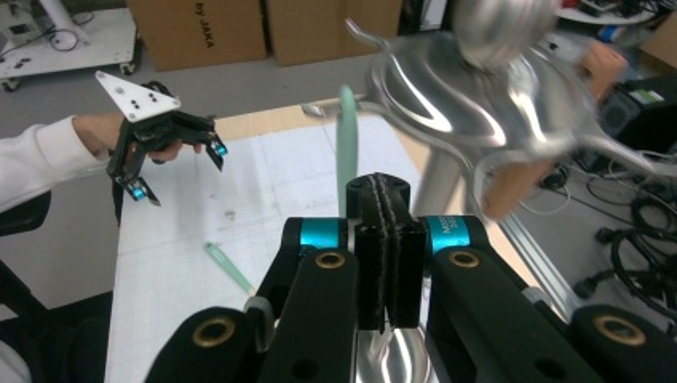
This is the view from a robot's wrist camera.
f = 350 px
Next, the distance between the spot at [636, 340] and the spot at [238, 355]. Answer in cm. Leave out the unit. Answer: 5.8
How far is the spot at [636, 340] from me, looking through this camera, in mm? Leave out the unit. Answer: 51
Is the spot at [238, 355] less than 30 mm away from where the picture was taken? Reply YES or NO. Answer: NO.
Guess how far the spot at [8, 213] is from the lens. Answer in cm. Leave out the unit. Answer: 51.5
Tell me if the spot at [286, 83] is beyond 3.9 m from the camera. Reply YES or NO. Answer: NO.
